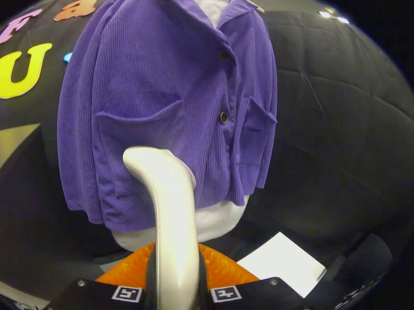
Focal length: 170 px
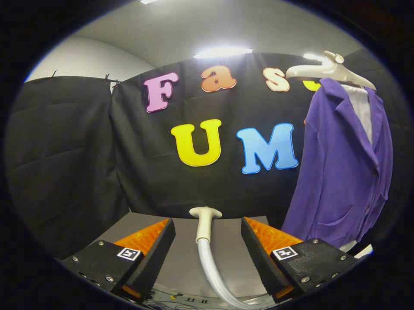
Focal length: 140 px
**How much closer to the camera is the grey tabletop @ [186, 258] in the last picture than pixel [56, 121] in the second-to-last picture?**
27.1 centimeters

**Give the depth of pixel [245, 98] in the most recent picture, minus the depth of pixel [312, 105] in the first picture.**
17.4 centimeters

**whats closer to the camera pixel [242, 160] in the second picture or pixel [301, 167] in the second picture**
pixel [301, 167] in the second picture

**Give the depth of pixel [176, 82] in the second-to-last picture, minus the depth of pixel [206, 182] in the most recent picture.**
-59.6 centimeters

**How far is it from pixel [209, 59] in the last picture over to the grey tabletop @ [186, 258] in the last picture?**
~118.0 centimeters

